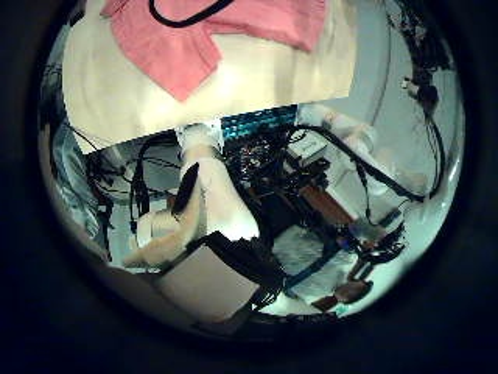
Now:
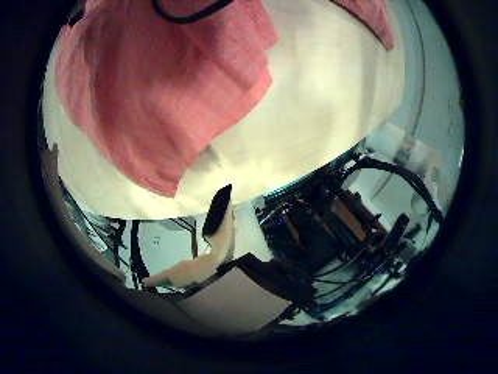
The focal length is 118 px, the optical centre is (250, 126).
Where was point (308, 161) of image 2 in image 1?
[240, 104]
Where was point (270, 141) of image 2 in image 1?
[220, 88]
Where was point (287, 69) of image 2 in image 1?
[226, 64]
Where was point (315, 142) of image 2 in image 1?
[242, 94]
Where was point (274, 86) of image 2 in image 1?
[222, 69]
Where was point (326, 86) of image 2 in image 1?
[244, 71]
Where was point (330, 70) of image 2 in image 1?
[246, 65]
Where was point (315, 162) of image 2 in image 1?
[245, 107]
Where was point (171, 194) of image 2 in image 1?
[183, 100]
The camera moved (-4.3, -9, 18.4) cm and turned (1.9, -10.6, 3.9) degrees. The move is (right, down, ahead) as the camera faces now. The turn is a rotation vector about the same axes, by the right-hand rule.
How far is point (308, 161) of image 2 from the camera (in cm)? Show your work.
Match in image 1: (240, 104)
Lens distortion: too large to triangulate
Estimated depth ≈ 13.1 cm
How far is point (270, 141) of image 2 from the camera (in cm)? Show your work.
Match in image 1: (220, 88)
Lens distortion: small
Without the rotation = (220, 88) rotated by (-1.9, 10.6, -3.9) degrees = (240, 95)
Parallax in y = 95 − 141 = -46 px
Pixels from centre = 95 − 126 = -31 px
Depth = (focal length × move down − pixels from centre × move ahead) ÷ parallax = (118 × (-9) − (-31) × 18.4) ÷ (-46) = (-1062 − (-570.4)) ÷ (-46) = -491.6 ÷ (-46) = 10.7 cm
